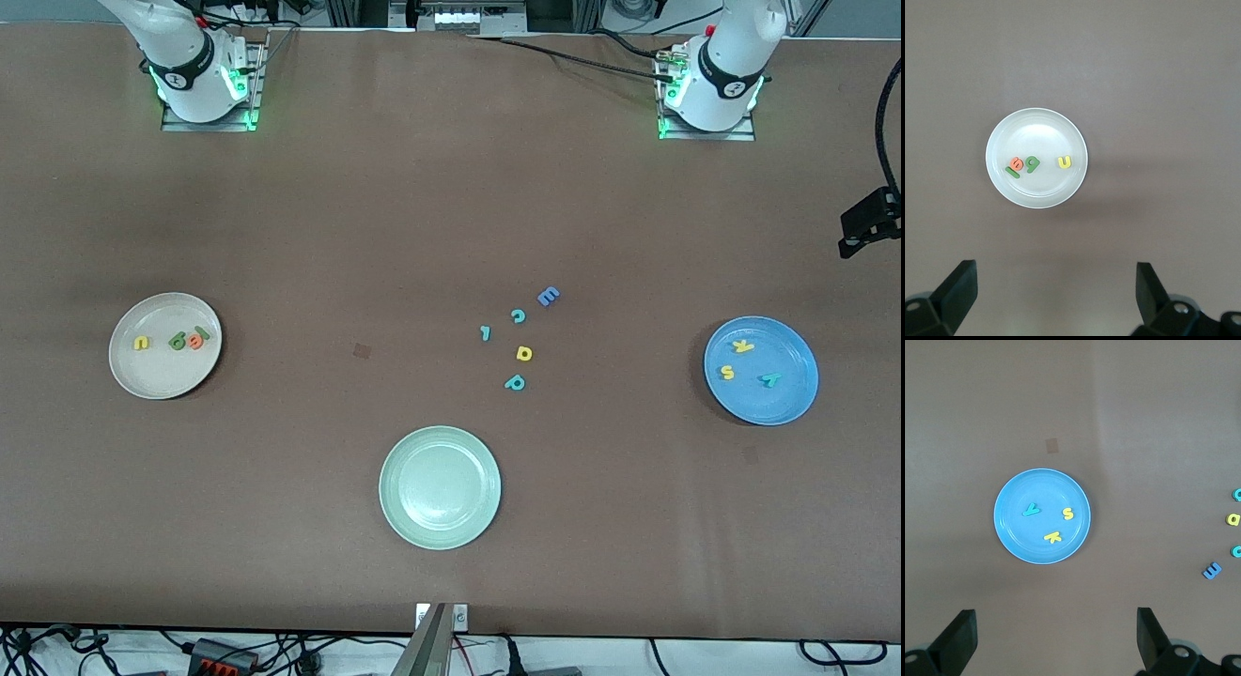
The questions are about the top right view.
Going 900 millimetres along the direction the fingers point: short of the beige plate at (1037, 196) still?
no
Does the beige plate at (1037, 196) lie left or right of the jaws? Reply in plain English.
I'd say left.
